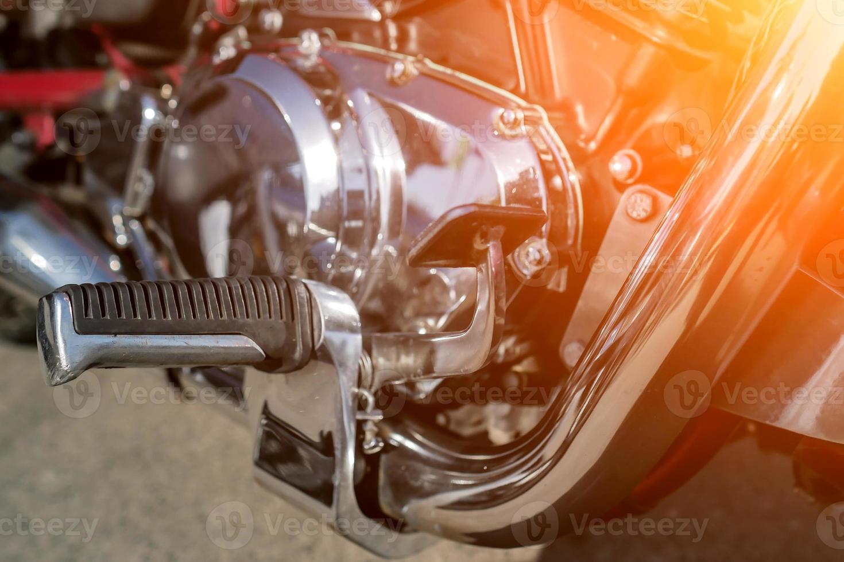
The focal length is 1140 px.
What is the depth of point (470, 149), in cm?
64.3
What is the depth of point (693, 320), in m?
0.54
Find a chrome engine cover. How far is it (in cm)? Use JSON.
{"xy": [353, 172], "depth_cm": 67.8}
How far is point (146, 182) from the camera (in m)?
0.85
